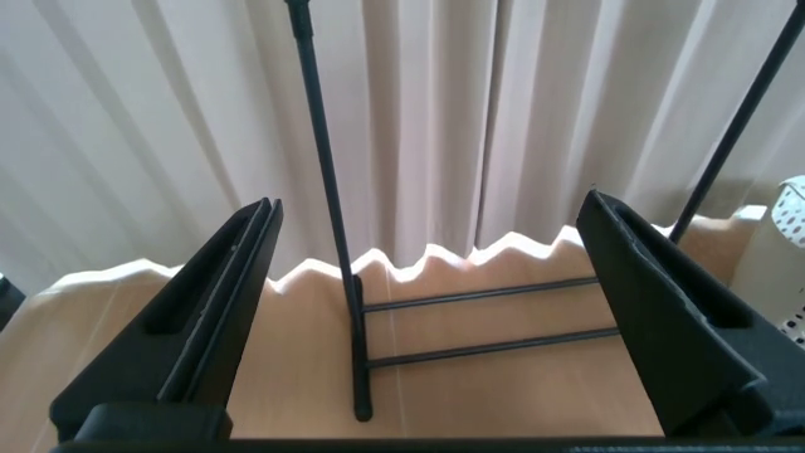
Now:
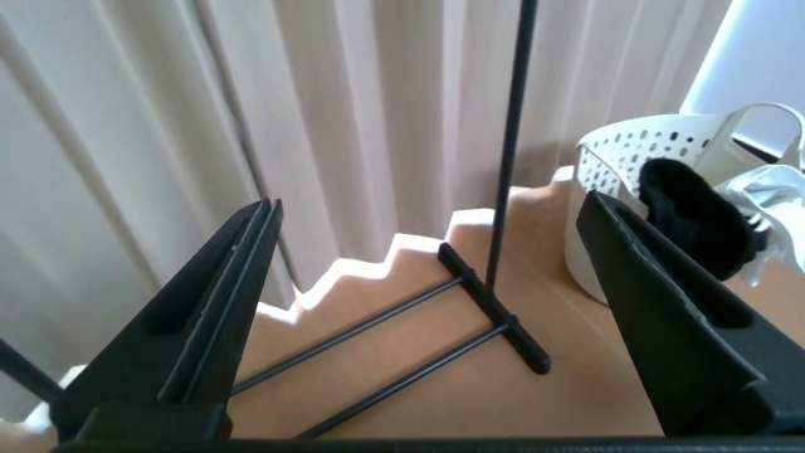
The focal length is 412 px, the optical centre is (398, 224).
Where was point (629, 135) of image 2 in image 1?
out of view
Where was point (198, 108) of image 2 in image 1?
[470, 89]
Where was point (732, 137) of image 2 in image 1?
out of view
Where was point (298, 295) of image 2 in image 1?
[475, 250]
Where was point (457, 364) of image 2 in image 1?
[600, 343]
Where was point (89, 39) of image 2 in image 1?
[423, 32]
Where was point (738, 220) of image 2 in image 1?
out of view
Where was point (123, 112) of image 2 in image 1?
[421, 83]
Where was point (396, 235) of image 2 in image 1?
[565, 226]
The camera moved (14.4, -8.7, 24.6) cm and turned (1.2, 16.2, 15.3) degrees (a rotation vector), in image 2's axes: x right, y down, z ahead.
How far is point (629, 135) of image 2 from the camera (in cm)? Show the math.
In image 1: out of view, so can't triangulate
Depth ≈ 100.4 cm
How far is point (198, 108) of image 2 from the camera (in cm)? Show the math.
In image 1: (470, 89)
Lens distortion: small
Corrected for the turn = (470, 89) rotated by (-1.2, -16.2, -15.3) degrees = (317, 99)
Shift in x = 317 − 198 = 119 px
Pixels from centre = 317 − 398 = -81 px
Depth = (focal length × move right − pixels from centre × move ahead) ÷ shift = (412 × 14.4 − (-81) × 24.6) ÷ 119 = (5932.8 − (-1992.6)) ÷ 119 = 7925.4 ÷ 119 = 66.6 cm
